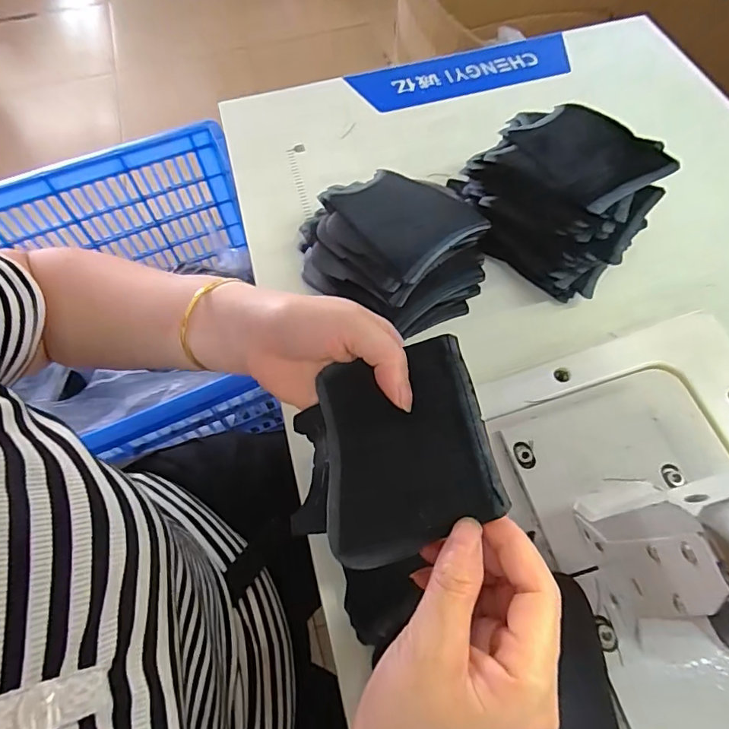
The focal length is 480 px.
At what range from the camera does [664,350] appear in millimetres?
367

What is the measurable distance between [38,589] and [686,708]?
33.6 centimetres

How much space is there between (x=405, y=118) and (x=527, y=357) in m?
0.314

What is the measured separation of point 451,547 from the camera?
0.223 metres

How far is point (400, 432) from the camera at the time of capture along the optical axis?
263 millimetres

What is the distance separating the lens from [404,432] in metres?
0.262

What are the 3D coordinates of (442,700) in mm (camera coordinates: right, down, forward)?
(30, 129, 189)

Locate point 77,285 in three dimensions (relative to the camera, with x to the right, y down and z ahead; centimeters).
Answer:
(-20.5, -5.7, 34.2)

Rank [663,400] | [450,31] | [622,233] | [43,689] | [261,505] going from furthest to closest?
[450,31], [261,505], [622,233], [663,400], [43,689]

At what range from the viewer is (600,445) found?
1.112 ft

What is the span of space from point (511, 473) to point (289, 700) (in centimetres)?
24.1

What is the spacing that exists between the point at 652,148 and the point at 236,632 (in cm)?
49.9

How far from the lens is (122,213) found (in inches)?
32.04

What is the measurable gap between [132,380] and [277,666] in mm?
493

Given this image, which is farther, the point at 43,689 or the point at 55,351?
the point at 55,351

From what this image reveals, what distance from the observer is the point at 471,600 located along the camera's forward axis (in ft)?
0.683

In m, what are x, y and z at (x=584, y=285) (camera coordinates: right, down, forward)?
(0.183, -0.066, 0.398)

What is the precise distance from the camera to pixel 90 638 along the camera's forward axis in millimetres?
190

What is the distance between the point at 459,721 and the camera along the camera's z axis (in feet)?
0.609

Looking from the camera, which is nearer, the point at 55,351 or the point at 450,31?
the point at 55,351

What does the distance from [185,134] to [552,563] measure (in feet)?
2.521

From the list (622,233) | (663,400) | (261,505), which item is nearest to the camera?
(663,400)

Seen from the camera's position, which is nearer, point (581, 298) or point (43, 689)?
point (43, 689)
